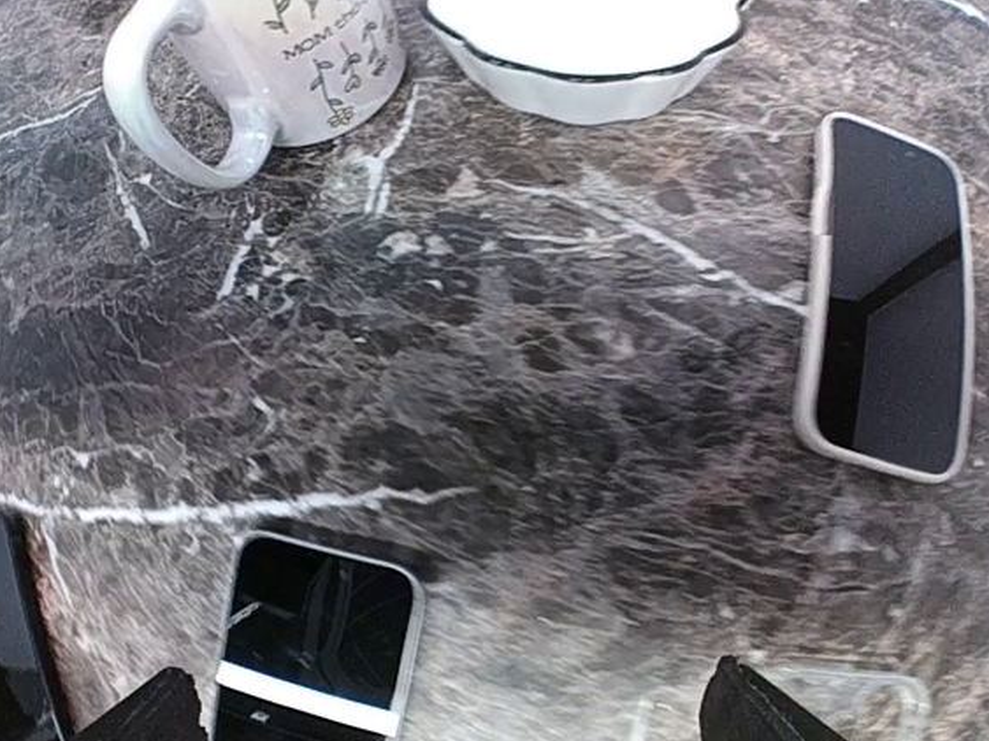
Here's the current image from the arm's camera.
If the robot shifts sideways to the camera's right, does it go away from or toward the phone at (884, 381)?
Toward
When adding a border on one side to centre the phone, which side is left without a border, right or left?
Left
